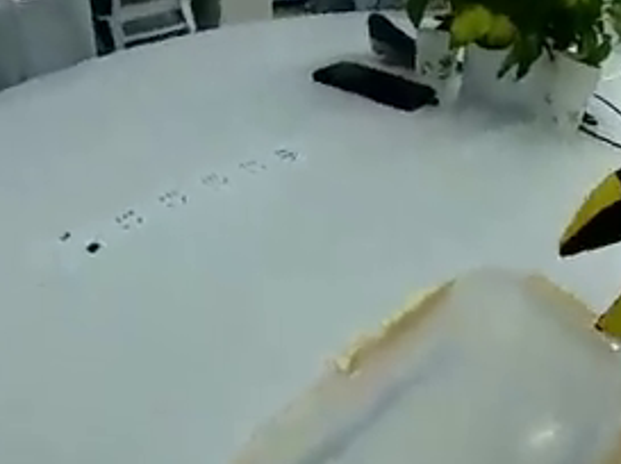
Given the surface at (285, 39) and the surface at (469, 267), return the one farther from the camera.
The surface at (285, 39).

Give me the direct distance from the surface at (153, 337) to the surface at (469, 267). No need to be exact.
0.22 m.

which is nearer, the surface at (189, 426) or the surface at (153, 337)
The surface at (189, 426).

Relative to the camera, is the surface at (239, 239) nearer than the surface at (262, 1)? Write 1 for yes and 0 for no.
1

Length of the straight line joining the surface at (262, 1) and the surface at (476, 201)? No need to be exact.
3.15 m.

